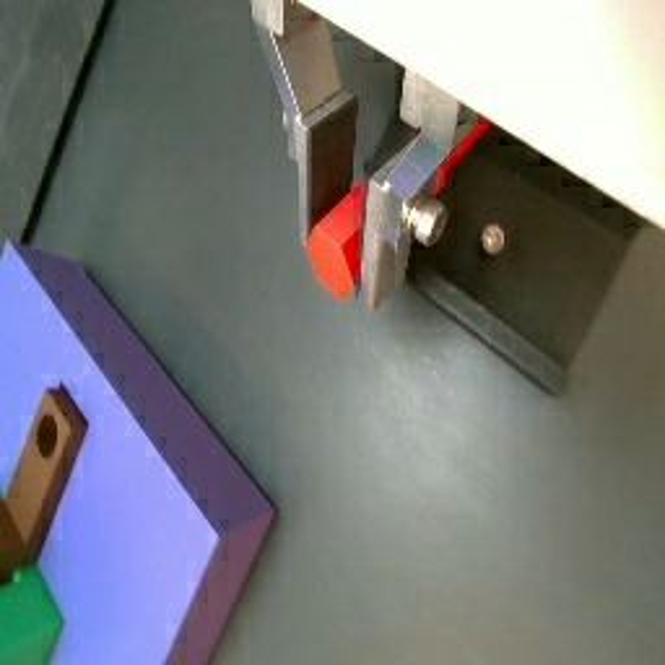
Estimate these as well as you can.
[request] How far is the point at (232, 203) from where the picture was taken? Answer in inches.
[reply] About 10.5 inches
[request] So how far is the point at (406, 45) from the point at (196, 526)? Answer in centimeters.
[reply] About 17.4 centimeters
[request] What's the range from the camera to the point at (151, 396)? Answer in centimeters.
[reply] About 24.0 centimeters
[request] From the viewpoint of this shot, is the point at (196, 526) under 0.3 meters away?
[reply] Yes
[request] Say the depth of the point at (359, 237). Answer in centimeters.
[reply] About 14.3 centimeters
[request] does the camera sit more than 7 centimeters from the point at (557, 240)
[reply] Yes
